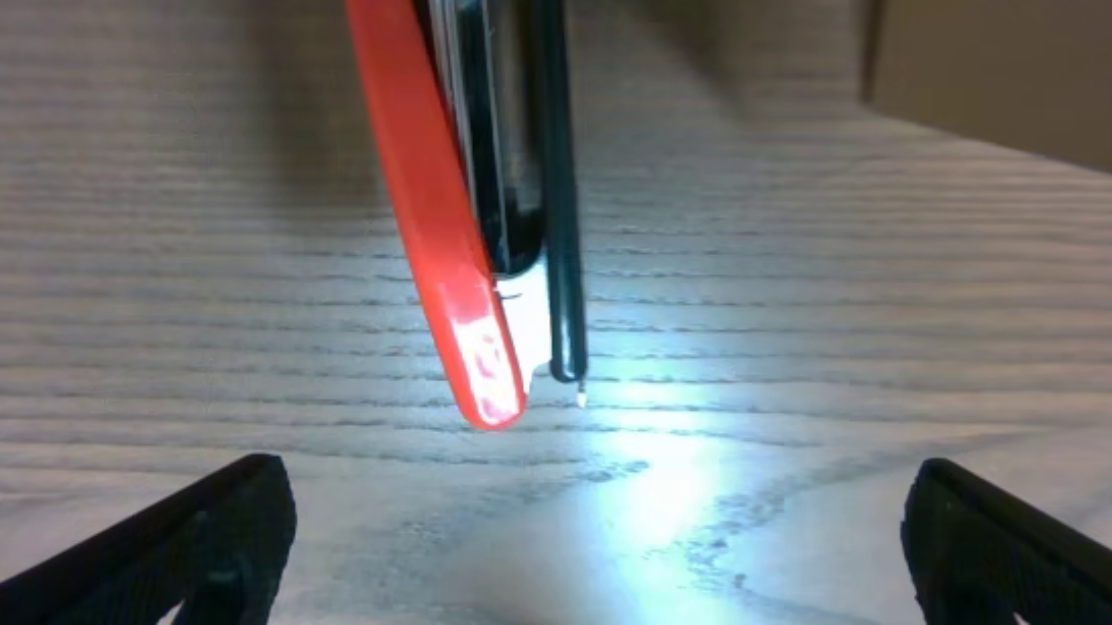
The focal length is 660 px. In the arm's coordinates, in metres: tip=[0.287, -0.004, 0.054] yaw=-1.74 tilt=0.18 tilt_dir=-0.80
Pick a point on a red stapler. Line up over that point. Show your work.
Red stapler: at (491, 255)
Where the gripper would land: (564, 348)
Offset right in the image ≈ -0.015 m
Offset up in the image ≈ 0.021 m
Image right, in the arm's axes = (cos(yaw), sin(yaw)) = (cos(-1.74), sin(-1.74)) = (-0.168, -0.986)
Image up, in the arm's axes = (-sin(yaw), cos(yaw)) = (0.986, -0.168)
Move = offset right × image right + offset up × image up = -0.015 × (-0.168, -0.986) + 0.021 × (0.986, -0.168) = (0.023, 0.011) m
New position = tip + move = (0.287, -0.004) + (0.023, 0.011) = (0.310, 0.007) m
Distance to move = √(0.023² + 0.011²) = 0.025 m
Already lined up (within 0.02 m)? 0.025 ≥ 0.02, so no
